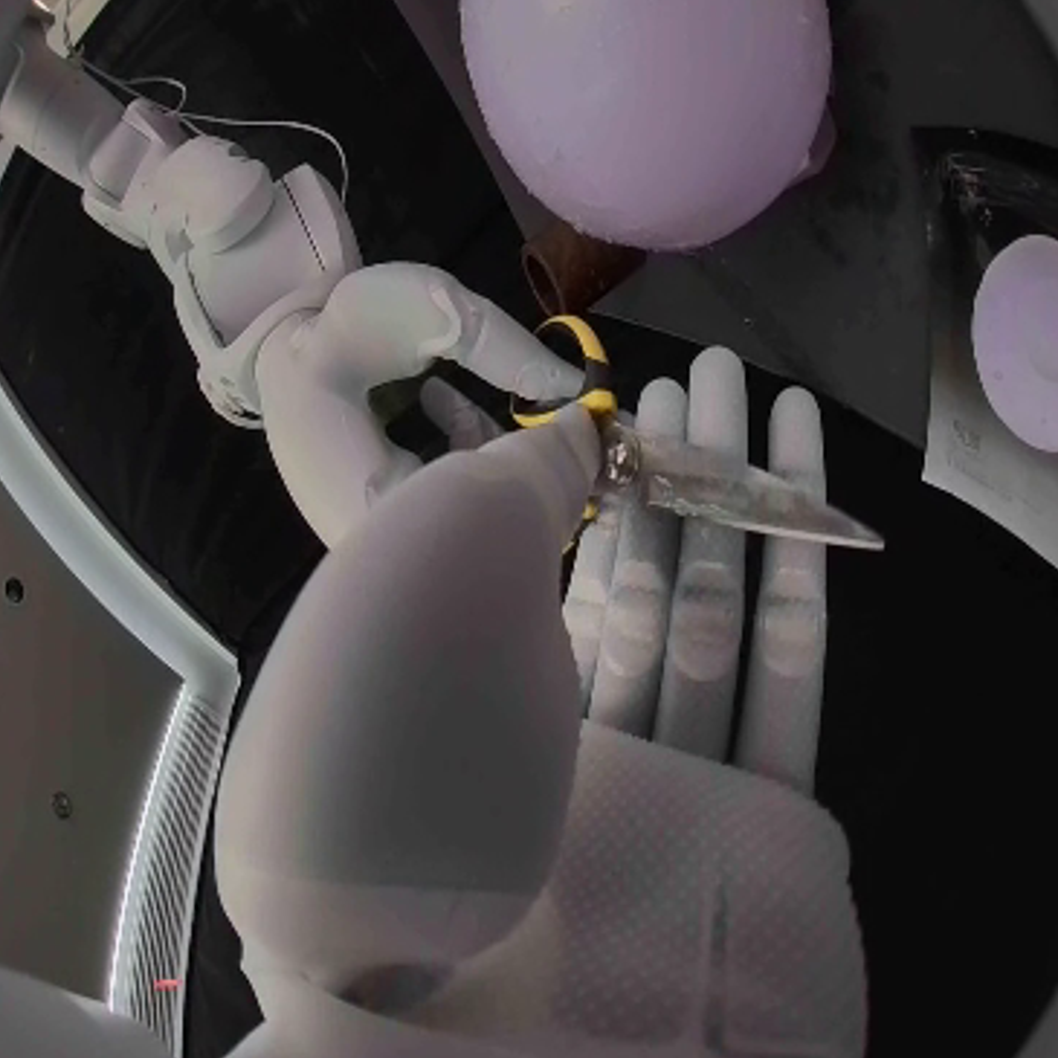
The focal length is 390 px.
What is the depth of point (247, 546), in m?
1.257
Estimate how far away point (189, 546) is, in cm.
117.5
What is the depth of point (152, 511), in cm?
107.0
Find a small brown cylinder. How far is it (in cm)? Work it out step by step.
Position in the image: (566, 268)
Endpoints: (550, 228), (605, 295)
Span in the image = √((605 − 550)² + (295 − 228)²) = 87 px
Actual span ≈ 7.4 cm
Distance from the camera = focal length × actual span / span in the image = 390 × 7.4 / 87 = 33.2 cm
